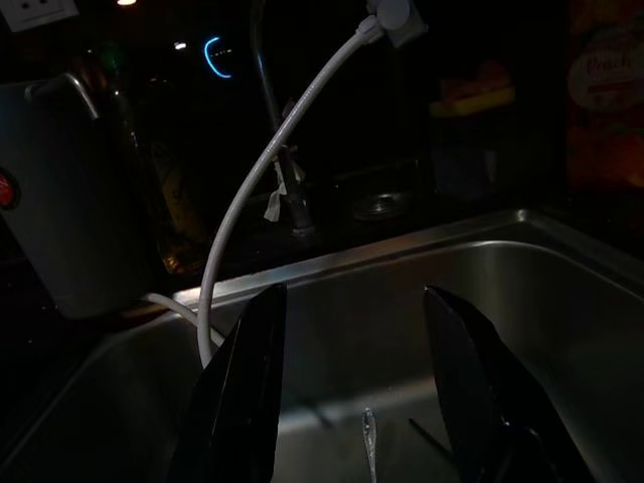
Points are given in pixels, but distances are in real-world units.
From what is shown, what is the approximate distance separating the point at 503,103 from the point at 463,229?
141 millimetres

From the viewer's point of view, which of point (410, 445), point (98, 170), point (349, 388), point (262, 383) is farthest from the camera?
point (349, 388)

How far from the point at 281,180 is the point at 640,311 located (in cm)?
34.1

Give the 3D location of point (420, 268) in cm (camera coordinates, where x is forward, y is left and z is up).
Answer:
(44.5, -10.8, -3.4)

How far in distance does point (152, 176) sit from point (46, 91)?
12.6 centimetres

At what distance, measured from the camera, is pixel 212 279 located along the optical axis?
0.346 metres

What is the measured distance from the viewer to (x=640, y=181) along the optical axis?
15.03 inches

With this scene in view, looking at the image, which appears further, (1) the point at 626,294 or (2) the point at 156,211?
(2) the point at 156,211

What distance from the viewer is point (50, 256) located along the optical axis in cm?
39.6

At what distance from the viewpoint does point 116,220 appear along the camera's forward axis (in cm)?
41.9

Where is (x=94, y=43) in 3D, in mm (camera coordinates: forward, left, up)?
(465, 257, 220)

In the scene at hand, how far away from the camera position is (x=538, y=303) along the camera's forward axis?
0.411 m

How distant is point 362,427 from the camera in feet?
1.534

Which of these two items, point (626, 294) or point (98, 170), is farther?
point (98, 170)

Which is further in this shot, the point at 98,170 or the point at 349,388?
the point at 349,388

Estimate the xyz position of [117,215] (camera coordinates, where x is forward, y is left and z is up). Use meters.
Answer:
(0.419, 0.207, 0.022)

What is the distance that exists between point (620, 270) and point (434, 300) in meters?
0.313

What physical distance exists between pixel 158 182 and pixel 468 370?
426mm

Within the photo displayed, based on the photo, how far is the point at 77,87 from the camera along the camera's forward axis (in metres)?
0.293

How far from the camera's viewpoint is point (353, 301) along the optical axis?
454mm

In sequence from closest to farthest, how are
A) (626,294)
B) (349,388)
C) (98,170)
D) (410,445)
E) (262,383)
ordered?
(262,383)
(626,294)
(98,170)
(410,445)
(349,388)

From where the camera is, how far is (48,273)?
40.7 cm

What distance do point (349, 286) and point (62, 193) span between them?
294mm
